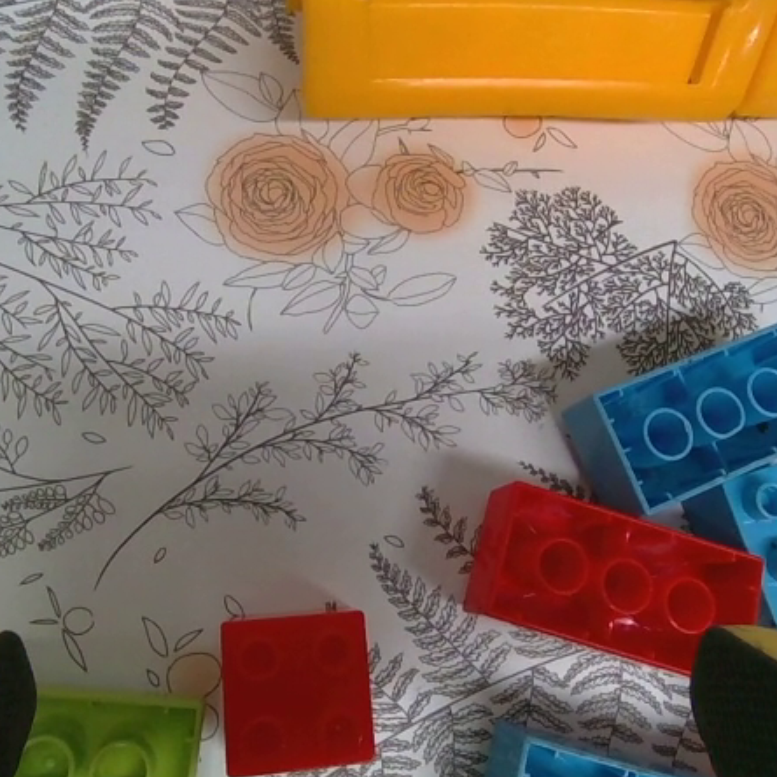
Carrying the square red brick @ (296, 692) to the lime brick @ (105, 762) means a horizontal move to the left in the frame.
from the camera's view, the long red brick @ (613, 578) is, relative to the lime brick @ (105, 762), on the right.
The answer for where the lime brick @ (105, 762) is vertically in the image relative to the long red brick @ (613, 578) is down.
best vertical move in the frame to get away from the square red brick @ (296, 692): up
